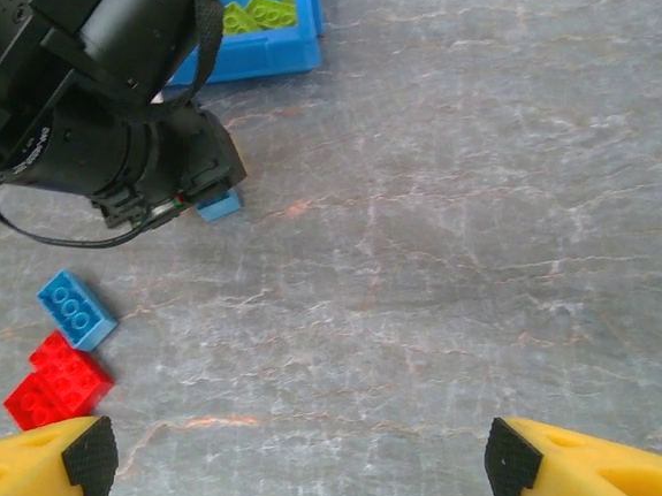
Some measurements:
The yellow-green lego @ (272, 14) stays where it is. Does the blue brick @ (82, 319) need to be moved left or right to reach it?
[A] right
[B] left
[A]

To place the yellow-green lego @ (272, 14) at the blue brick @ (82, 319), would a person move it down or up in the picture?
[A] up
[B] down
[B]

